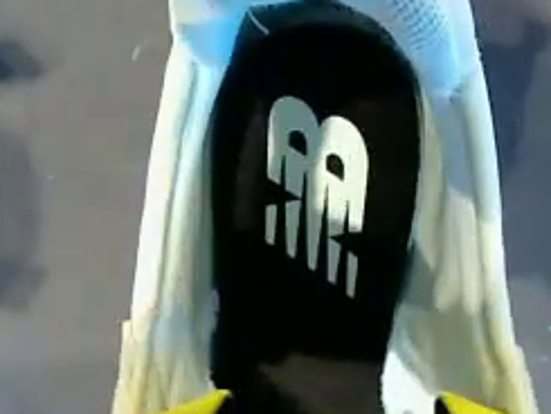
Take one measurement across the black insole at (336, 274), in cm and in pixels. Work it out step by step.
Actual size ~ 5.8 cm
Opposite edges: (214, 274), (403, 274)
Apparent size = 403 - 214 = 189 px
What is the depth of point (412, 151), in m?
0.129
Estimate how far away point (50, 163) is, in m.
0.174
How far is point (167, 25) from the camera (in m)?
0.162
